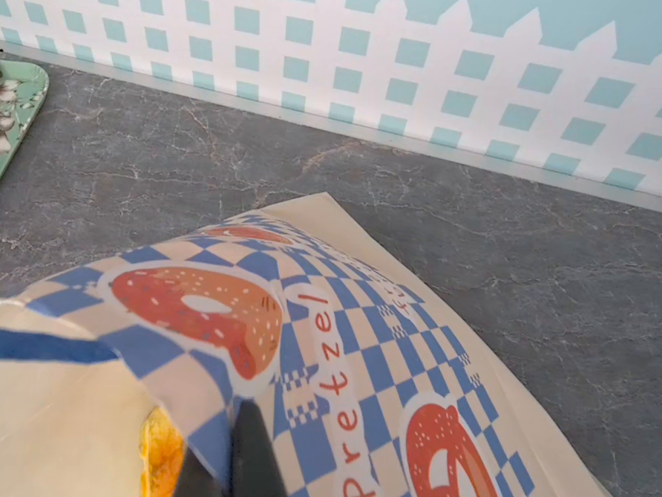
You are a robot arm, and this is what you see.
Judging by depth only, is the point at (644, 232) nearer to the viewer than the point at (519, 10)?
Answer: nope
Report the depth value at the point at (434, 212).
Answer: Around 53.1 cm.
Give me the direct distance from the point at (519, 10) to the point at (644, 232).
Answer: ~23.8 cm
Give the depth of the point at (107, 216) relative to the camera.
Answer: The camera is 48.0 cm from the point at (107, 216).
